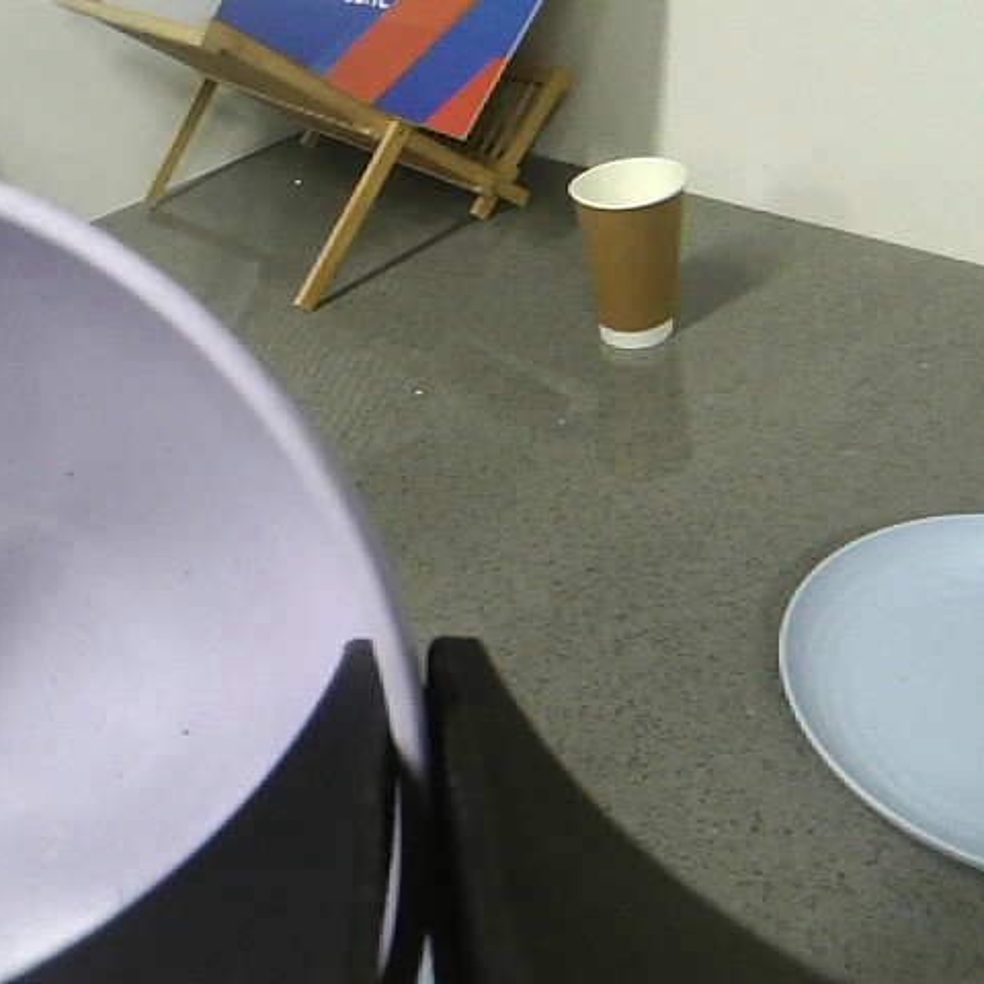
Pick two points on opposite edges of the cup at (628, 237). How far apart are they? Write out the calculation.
True size ~ 14.9 cm
Opposite edges: (628, 158), (628, 347)
Size in pixels = 347 - 158 = 189 px
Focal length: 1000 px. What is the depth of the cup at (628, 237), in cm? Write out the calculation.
Distance from the camera = focal length * true size / size in pixels = 1000 * 14.9 / 189 = 78.8 cm
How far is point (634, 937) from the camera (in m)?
0.06
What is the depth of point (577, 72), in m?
1.08
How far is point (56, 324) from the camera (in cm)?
13.1
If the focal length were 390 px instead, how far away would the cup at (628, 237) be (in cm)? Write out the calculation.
Distance from the camera = focal length * true size / size in pixels = 390 * 14.9 / 189 = 30.7 cm
